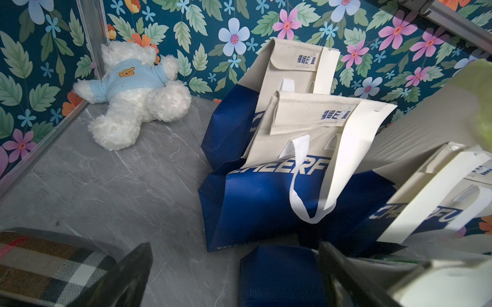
- Advancing 20 inches: do the gripper fingertips pass the white teddy bear at 142,91? Return a boolean.
- true
- Taking the plaid cloth at 47,270 as the reference point, is the white teddy bear at 142,91 to the right or to the left in the picture?
- right
- to bring the white teddy bear at 142,91 to the plaid cloth at 47,270, closer to camera or farther from camera?
- closer
- The plaid cloth at 47,270 is the goal: which vertical direction on screen gets the white teddy bear at 142,91 there?
- down
